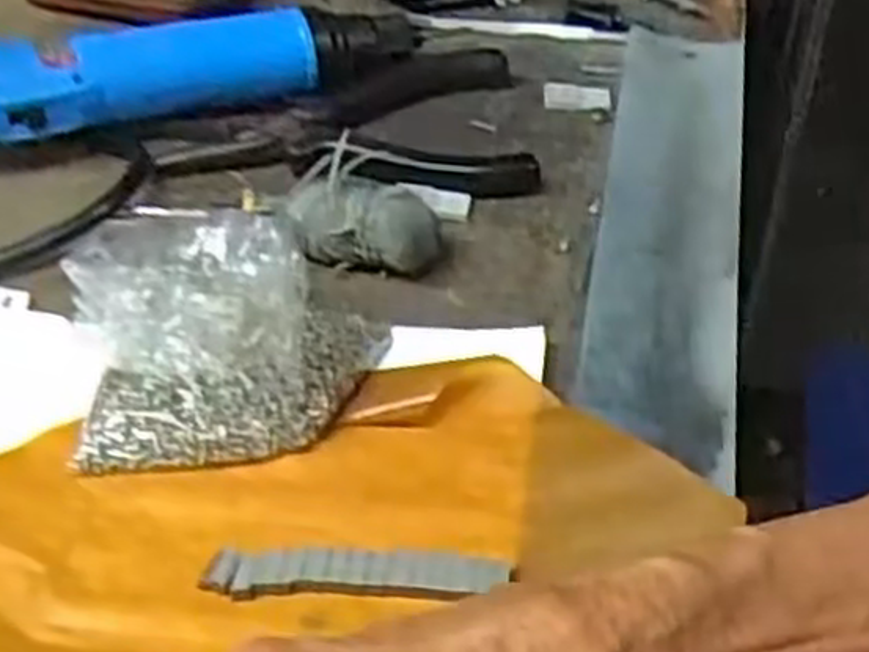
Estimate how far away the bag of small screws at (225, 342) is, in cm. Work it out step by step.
Endpoints: (85, 333), (387, 333)
Real span ≈ 9.5 cm
Span in pixels = 387 - 85 = 302 px
Focal length ≈ 1200 px
Depth = focal length * real span / span in pixels = 1200 * 9.5 / 302 = 37.7 cm
